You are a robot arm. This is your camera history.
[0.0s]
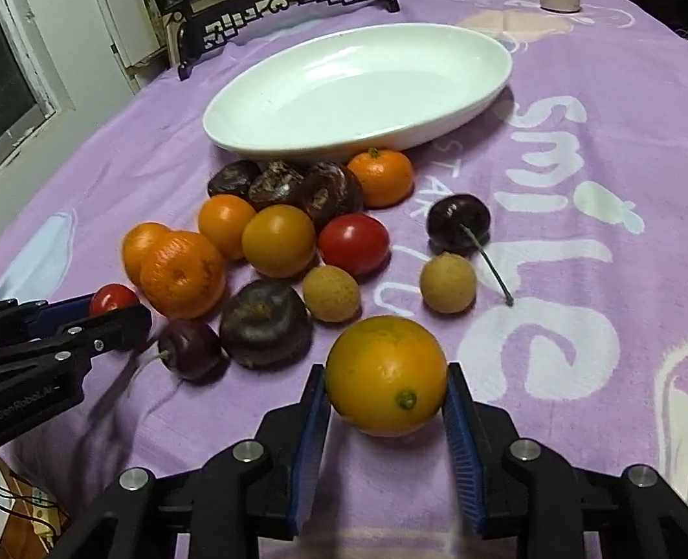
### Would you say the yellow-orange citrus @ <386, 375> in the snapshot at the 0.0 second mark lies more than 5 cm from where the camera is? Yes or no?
Yes

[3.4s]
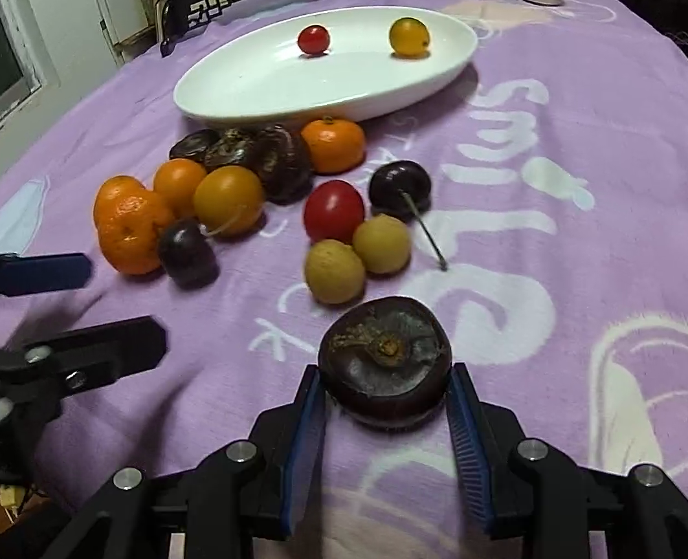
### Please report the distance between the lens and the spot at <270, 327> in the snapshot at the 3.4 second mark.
Around 16.2 cm

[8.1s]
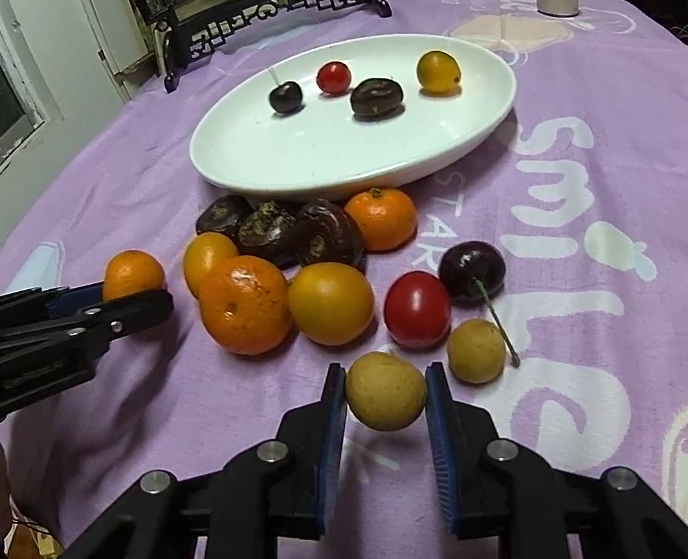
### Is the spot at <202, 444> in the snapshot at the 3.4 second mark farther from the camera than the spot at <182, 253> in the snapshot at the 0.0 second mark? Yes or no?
No

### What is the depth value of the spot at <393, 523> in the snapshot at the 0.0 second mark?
Around 11.1 cm

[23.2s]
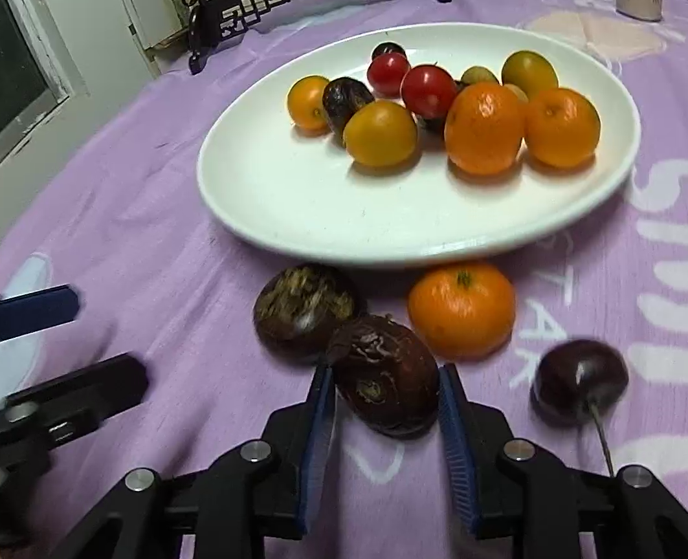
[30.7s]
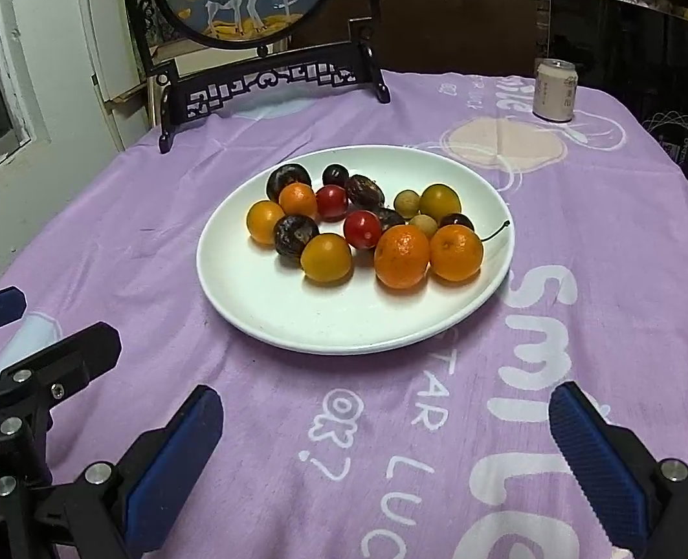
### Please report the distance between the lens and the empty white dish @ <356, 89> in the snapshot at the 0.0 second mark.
Around 32.7 cm

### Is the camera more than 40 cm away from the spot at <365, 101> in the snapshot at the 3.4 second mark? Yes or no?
No

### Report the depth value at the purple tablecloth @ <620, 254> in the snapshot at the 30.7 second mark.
Around 28.8 cm

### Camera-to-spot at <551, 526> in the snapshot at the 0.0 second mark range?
Around 4.9 cm

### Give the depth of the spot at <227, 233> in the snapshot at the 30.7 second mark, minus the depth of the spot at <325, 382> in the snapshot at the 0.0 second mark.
23.5 cm

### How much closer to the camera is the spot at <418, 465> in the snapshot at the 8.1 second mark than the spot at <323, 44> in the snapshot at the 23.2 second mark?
27.4 cm

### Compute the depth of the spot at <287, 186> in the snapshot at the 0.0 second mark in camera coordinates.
Around 22.3 cm

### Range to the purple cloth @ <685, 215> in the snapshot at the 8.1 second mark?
Around 16.4 cm

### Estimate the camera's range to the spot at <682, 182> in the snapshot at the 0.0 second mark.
Around 17.0 cm

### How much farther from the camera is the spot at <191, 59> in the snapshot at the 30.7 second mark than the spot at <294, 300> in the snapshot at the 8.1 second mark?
112.3 cm

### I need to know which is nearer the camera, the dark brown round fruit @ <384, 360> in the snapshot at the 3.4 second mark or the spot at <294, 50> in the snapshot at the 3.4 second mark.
The dark brown round fruit @ <384, 360> in the snapshot at the 3.4 second mark

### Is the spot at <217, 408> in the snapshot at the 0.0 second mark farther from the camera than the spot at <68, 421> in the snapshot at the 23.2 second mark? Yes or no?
Yes

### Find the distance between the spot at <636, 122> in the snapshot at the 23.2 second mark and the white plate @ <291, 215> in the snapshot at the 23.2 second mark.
Around 18.5 cm

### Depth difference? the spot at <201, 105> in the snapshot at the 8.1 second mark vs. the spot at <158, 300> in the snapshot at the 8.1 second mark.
Around 25.2 cm

